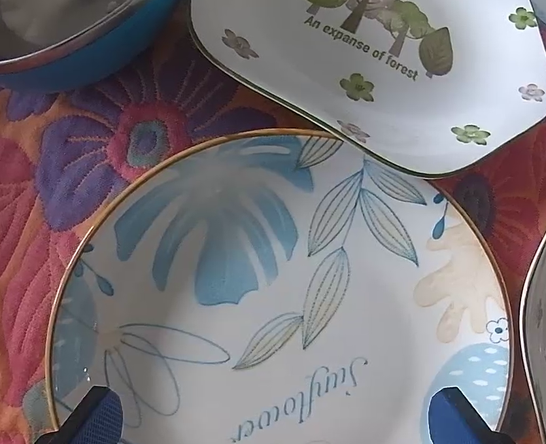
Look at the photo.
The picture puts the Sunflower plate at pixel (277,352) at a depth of 166 mm.
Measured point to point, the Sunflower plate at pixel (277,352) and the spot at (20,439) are 144 mm apart.
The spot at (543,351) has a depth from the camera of 174 mm.
